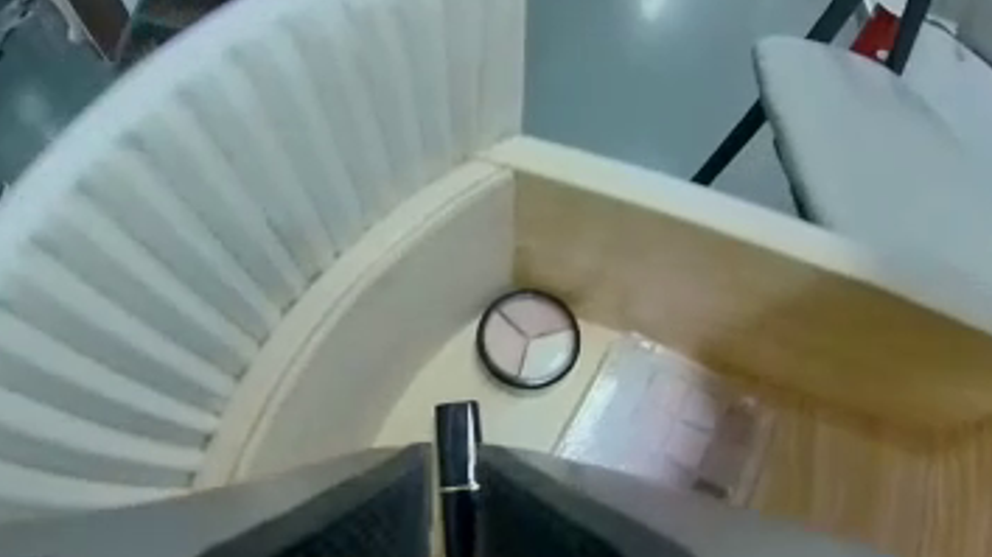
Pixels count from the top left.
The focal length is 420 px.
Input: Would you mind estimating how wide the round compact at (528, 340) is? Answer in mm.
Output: approximately 50 millimetres
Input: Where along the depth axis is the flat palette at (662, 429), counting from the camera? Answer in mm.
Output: approximately 177 millimetres
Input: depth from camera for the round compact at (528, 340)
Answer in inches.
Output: approximately 7.8 inches
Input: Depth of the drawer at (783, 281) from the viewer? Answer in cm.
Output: approximately 12.2 centimetres
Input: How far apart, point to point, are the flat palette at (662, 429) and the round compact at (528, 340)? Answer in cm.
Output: approximately 7.8 centimetres
